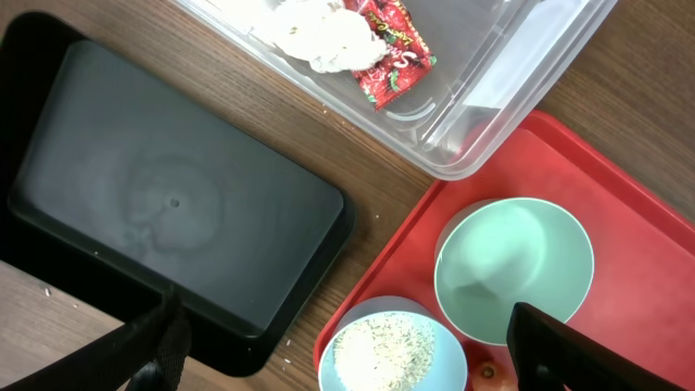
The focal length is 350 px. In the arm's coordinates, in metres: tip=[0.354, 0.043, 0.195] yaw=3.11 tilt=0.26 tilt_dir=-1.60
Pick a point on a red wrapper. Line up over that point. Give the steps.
Red wrapper: at (404, 66)
Spot straight below the gripper: (347, 188)
Offset right in the picture: about 0.041 m
Offset up in the picture: about 0.094 m
Picture right, in the arm's axes = (cos(yaw), sin(yaw)) = (cos(3.11), sin(3.11)) = (-1.000, 0.032)
Picture up, in the arm's axes = (-sin(yaw), cos(yaw)) = (-0.032, -1.000)
Move = offset right * picture right + offset up * picture up = 0.041 * (-1.000, 0.032) + 0.094 * (-0.032, -1.000) = (-0.044, -0.093) m
Target = tip + move = (0.354, 0.043) + (-0.044, -0.093) = (0.310, -0.050) m
Distance to move = sqrt((-0.044)^2 + (-0.093)^2) = 0.103 m
Lined up to begin with (within 0.02 m)? 0.103 >= 0.02, so no
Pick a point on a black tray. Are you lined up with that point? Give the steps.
Black tray: at (244, 265)
Spot straight below the gripper: (347, 188)
Offset right in the picture: about -0.090 m
Offset up in the picture: about -0.070 m
Picture right, in the arm's axes = (cos(yaw), sin(yaw)) = (cos(3.11), sin(3.11)) = (-1.000, 0.032)
Picture up, in the arm's axes = (-sin(yaw), cos(yaw)) = (-0.032, -1.000)
Move = offset right * picture right + offset up * picture up = -0.090 * (-1.000, 0.032) + (-0.070) * (-0.032, -1.000) = (0.092, 0.067) m
Target = tip + move = (0.354, 0.043) + (0.092, 0.067) = (0.446, 0.110) m
Distance to move = sqrt(0.092^2 + 0.067^2) = 0.114 m
Lined up (within 0.02 m)? 0.114 >= 0.02, so no
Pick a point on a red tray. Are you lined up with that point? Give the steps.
Red tray: at (635, 315)
Spot straight below the gripper: (347, 188)
Offset right in the picture: about 0.269 m
Offset up in the picture: about -0.118 m
Picture right, in the arm's axes = (cos(yaw), sin(yaw)) = (cos(3.11), sin(3.11)) = (-1.000, 0.032)
Picture up, in the arm's axes = (-sin(yaw), cos(yaw)) = (-0.032, -1.000)
Move = offset right * picture right + offset up * picture up = 0.269 * (-1.000, 0.032) + (-0.118) * (-0.032, -1.000) = (-0.265, 0.127) m
Target = tip + move = (0.354, 0.043) + (-0.265, 0.127) = (0.089, 0.170) m
Distance to move = sqrt((-0.265)^2 + 0.127^2) = 0.294 m
Lined up (within 0.02 m)? 0.294 >= 0.02, so no
